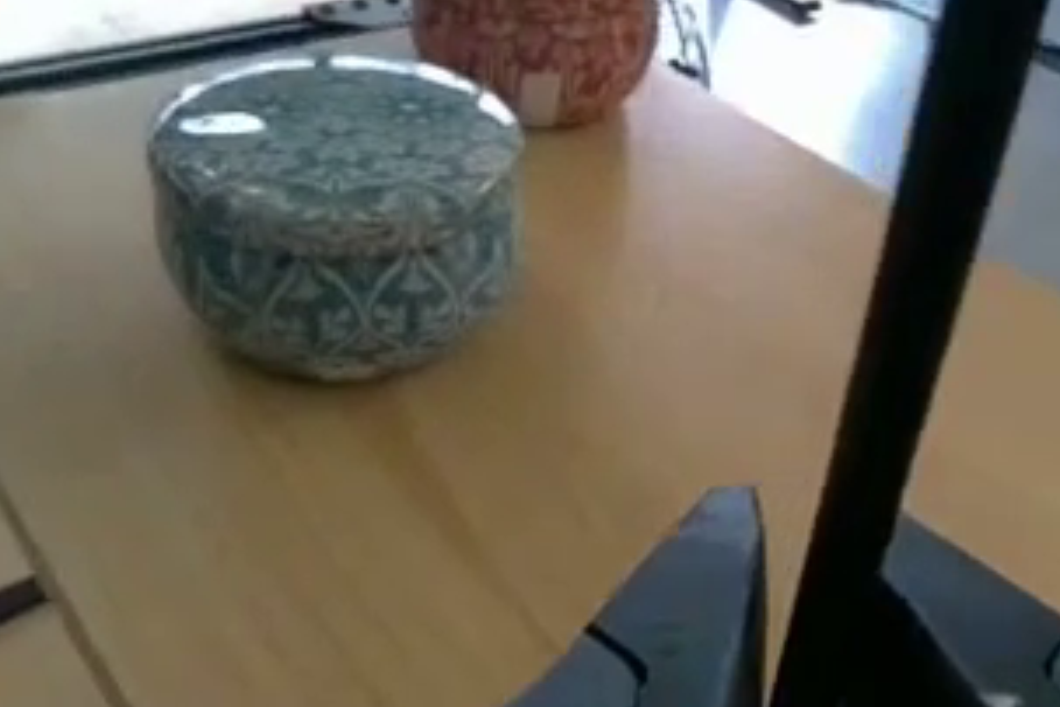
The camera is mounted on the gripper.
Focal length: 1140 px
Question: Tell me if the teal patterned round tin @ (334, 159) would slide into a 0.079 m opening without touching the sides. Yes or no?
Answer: Yes.

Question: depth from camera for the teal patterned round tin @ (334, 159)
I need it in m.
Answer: 0.182 m.

